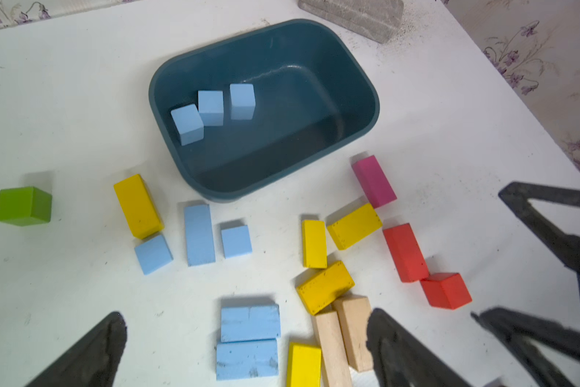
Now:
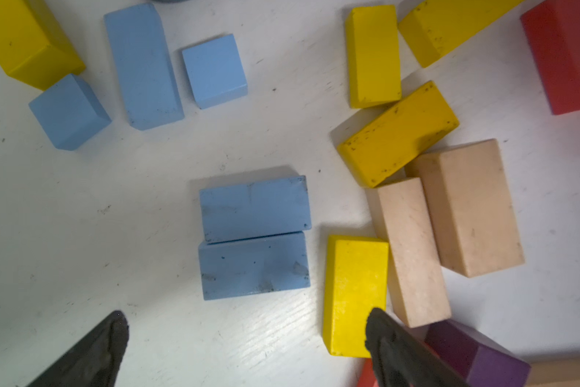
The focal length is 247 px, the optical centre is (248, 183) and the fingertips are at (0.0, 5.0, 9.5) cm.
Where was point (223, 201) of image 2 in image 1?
[234, 317]
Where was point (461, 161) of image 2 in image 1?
[352, 307]
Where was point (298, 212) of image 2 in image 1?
[274, 326]
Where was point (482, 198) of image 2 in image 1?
[362, 327]
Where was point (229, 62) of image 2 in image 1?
[244, 237]
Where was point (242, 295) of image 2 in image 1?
[239, 378]
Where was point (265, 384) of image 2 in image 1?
out of view
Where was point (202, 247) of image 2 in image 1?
[218, 344]
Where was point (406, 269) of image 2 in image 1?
[330, 366]
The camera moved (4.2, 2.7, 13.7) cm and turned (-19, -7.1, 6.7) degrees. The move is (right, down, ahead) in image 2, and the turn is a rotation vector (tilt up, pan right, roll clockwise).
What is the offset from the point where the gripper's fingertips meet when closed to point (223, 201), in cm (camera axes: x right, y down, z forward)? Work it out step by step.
In image 1: (234, 317)
Lens distortion: small
Without the rotation = (234, 317) rotated by (19, 7.1, -6.7) degrees = (274, 224)
Disparity in x = 274 - 223 = 51 px
Pixels from centre = 274 - 248 = 26 px
Depth = (focal length * move right - pixels from centre * move ahead) / disparity = (247 * 4.2 - 26 * 13.7) / 51 = (1037.4 - 356.2) / 51 = 681.2 / 51 = 13.4 cm
Right of the camera = (x - centre x) * depth / focal length = (223 - 248) * 13.4 / 247 = -1.4 cm
Down from the camera = (y - centre y) * depth / focal length = (201 - 183) * 13.4 / 247 = 1.0 cm
From the fingertips = (right, down, depth) - fingertips = (-1.4, 1.0, 13.4) - (0.0, 5.0, 9.5) = (-1.4, -4.0, 3.9) cm
Would closing now pinch that exact spot? no
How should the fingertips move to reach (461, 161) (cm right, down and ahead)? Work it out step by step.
In image 1: (352, 307)
Lens distortion: small
Without the rotation = (352, 307) rotated by (19, 7.1, -6.7) degrees = (387, 207)
Disparity in x = 387 - 461 = -74 px
Pixels from centre = 387 - 248 = 139 px
Depth = (focal length * move right - pixels from centre * move ahead) / disparity = (247 * 4.2 - 139 * 13.7) / (-74) = (1037.4 - 1904.3) / (-74) = -866.9 / (-74) = 11.7 cm
Right of the camera ≈ 10.2 cm
Down from the camera ≈ -0.9 cm
From the fingertips = (right, down, depth) - fingertips = (10.2, -0.9, 11.7) - (0.0, 5.0, 9.5) = (10.2, -5.9, 2.2) cm
Would closing now pinch that exact spot? no
